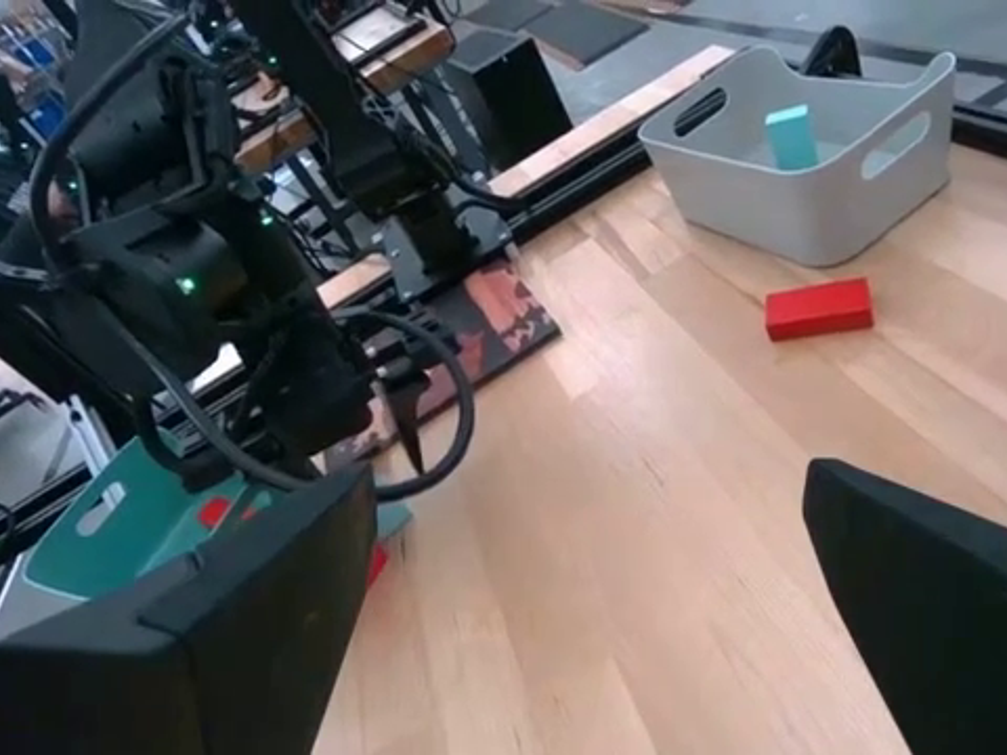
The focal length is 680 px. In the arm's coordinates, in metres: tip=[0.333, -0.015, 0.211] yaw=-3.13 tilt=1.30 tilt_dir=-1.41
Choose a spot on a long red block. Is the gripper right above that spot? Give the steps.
Long red block: at (827, 307)
Spot straight below the gripper: below the picture
Error right in the picture: about 0.083 m
Error up in the picture: about 0.274 m
Picture right, in the arm's axes = (cos(yaw), sin(yaw)) = (cos(-3.13), sin(-3.13)) = (-1.000, -0.012)
Picture up, in the arm's axes = (-sin(yaw), cos(yaw)) = (0.012, -1.000)
Move = error right * picture right + error up * picture up = 0.083 * (-1.000, -0.012) + 0.274 * (0.012, -1.000) = (-0.080, -0.275) m
Target = tip + move = (0.333, -0.015) + (-0.080, -0.275) = (0.253, -0.290) m
Distance to move = sqrt((-0.080)^2 + (-0.275)^2) = 0.286 m
Lined up (within 0.02 m)? 0.286 >= 0.02, so no
